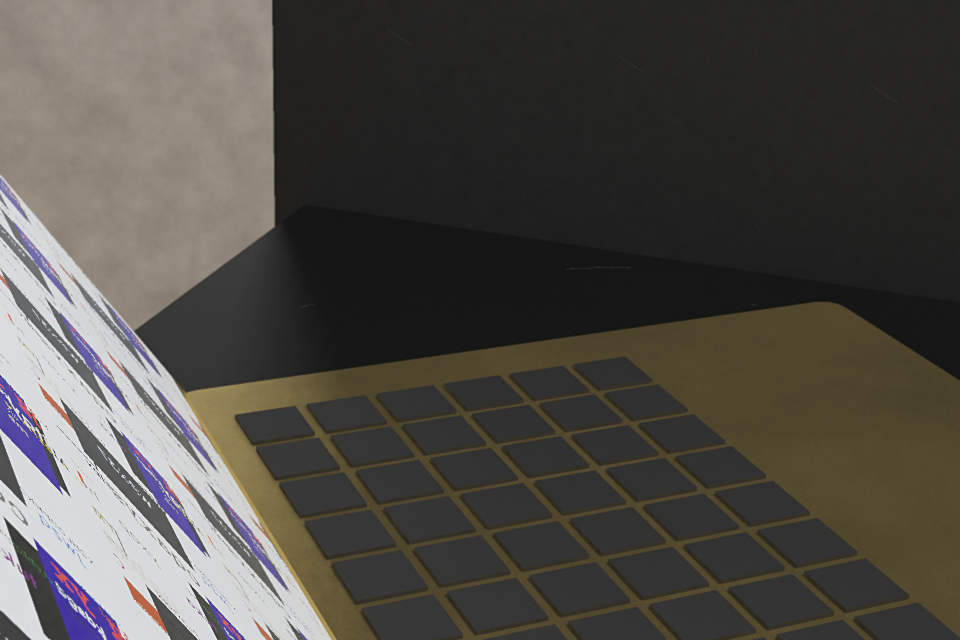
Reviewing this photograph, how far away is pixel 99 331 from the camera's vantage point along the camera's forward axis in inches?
13.66

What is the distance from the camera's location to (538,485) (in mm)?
405

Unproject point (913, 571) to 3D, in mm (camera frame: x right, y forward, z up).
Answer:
(95, 377, -55)

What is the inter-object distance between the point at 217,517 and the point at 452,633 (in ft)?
0.220

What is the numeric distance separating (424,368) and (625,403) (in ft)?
0.185

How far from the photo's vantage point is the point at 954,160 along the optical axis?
1.770 ft

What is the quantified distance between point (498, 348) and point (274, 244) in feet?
0.430

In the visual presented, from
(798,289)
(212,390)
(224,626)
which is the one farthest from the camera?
(798,289)

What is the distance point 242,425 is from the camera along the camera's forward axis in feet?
1.403

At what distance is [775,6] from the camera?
0.540 metres

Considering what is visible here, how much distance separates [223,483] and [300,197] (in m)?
0.275

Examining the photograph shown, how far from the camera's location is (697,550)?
380mm

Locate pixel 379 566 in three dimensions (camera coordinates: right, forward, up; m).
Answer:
(-0.022, 0.369, -0.053)

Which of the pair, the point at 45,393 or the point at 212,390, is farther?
the point at 212,390

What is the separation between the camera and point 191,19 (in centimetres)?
233.5

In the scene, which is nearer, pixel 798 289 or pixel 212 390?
pixel 212 390

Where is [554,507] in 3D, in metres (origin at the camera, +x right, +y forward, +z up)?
(0.017, 0.397, -0.043)

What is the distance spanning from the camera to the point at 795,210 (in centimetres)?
56.2

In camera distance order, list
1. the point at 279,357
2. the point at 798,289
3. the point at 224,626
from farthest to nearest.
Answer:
1. the point at 798,289
2. the point at 279,357
3. the point at 224,626

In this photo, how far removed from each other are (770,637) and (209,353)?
0.209 m

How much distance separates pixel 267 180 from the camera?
7.954 ft

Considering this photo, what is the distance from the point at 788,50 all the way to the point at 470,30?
0.349ft

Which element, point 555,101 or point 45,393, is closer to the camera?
point 45,393
